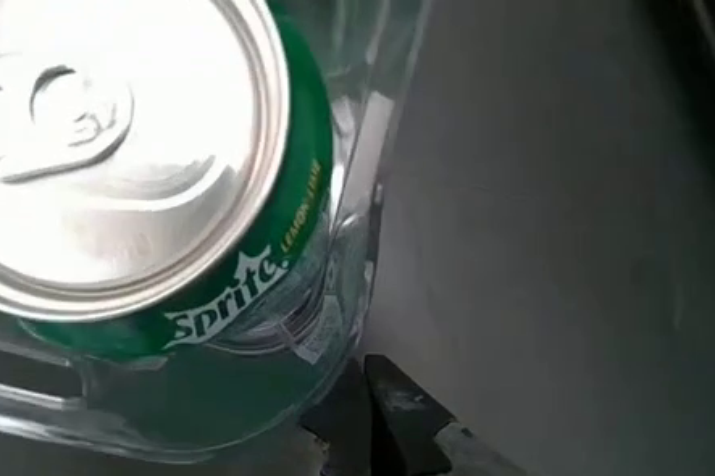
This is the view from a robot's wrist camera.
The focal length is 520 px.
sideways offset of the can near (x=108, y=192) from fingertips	Left by 44mm
